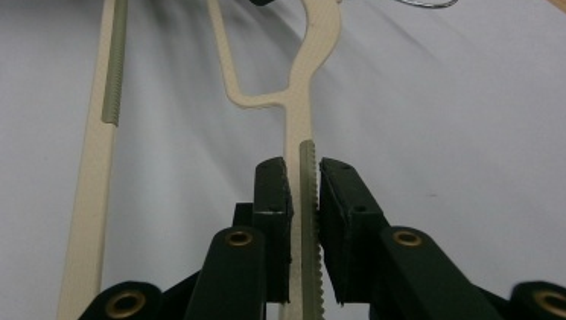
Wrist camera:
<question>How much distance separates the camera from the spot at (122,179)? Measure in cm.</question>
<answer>17.1</answer>
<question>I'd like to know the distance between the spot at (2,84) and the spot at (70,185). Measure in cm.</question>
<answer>8.3</answer>
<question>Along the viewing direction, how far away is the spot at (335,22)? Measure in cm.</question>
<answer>16.6</answer>
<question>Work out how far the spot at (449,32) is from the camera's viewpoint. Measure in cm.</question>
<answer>25.4</answer>
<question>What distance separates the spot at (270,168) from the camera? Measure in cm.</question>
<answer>9.6</answer>
